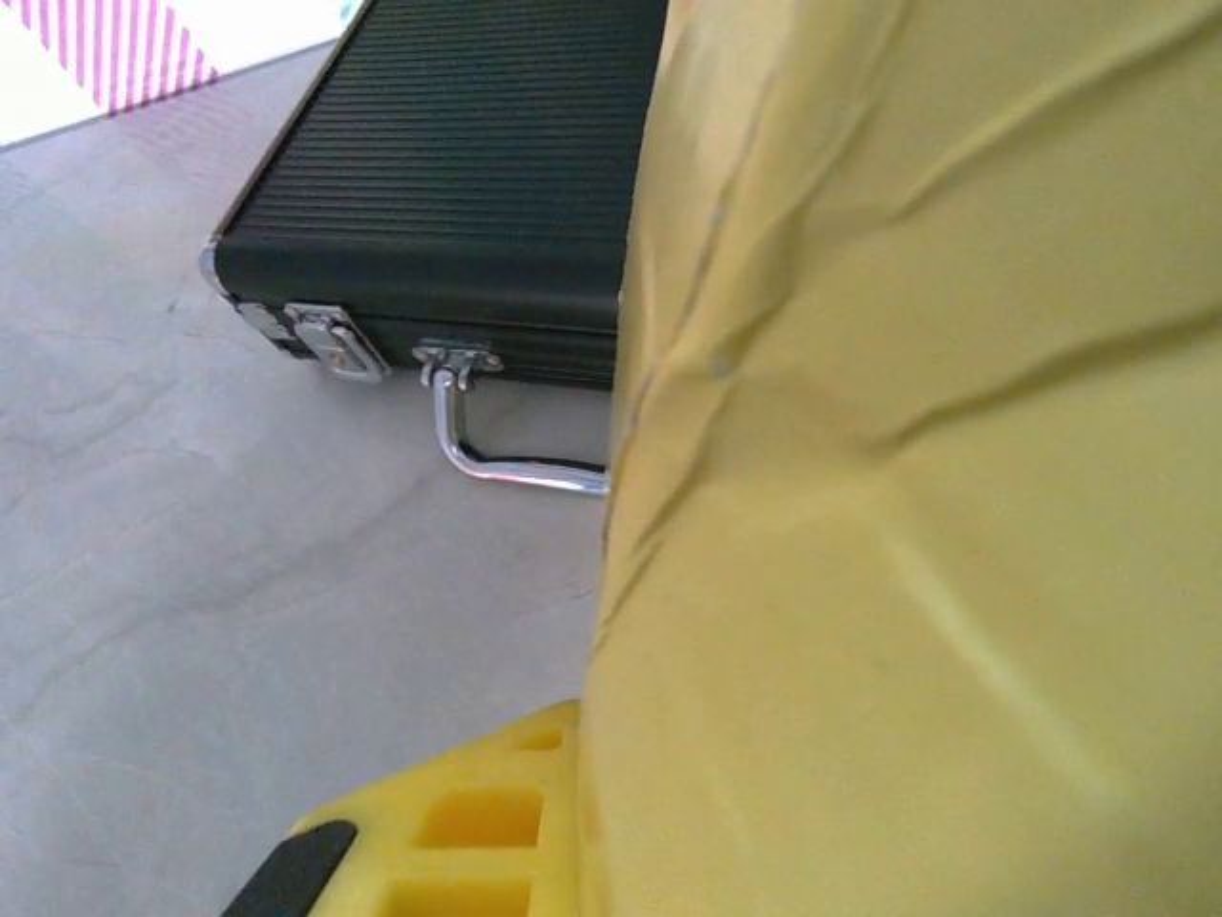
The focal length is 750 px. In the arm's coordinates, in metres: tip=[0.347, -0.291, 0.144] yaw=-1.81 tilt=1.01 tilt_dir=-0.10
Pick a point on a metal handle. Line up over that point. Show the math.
Metal handle: at (447, 367)
Going straight down, the gripper lands at: (708, 832)
Offset right in the picture ≈ -0.075 m
Offset up in the picture ≈ 0.143 m
Picture right, in the arm's axes = (cos(yaw), sin(yaw)) = (cos(-1.81), sin(-1.81)) = (-0.237, -0.972)
Picture up, in the arm's axes = (-sin(yaw), cos(yaw)) = (0.972, -0.237)
Move = offset right · picture right + offset up · picture up = -0.075 · (-0.237, -0.972) + 0.143 · (0.972, -0.237) = (0.157, 0.039) m
Goal = tip + move = (0.347, -0.291) + (0.157, 0.039) = (0.504, -0.252) m
Length of the move = √(0.157² + 0.039²) = 0.162 m
Already lined up (within 0.02 m)? 0.162 ≥ 0.02, so no
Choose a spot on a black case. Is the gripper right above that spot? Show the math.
Black case: at (440, 199)
Going straight down, the gripper lands at: (708, 832)
Offset right in the picture ≈ -0.066 m
Offset up in the picture ≈ 0.184 m
Picture right, in the arm's axes = (cos(yaw), sin(yaw)) = (cos(-1.81), sin(-1.81)) = (-0.237, -0.972)
Picture up, in the arm's axes = (-sin(yaw), cos(yaw)) = (0.972, -0.237)
Move = offset right · picture right + offset up · picture up = -0.066 · (-0.237, -0.972) + 0.184 · (0.972, -0.237) = (0.194, 0.021) m
Goal = tip + move = (0.347, -0.291) + (0.194, 0.021) = (0.541, -0.270) m
Length of the move = √(0.194² + 0.021²) = 0.195 m
Lined up (within 0.02 m)? 0.195 ≥ 0.02, so no
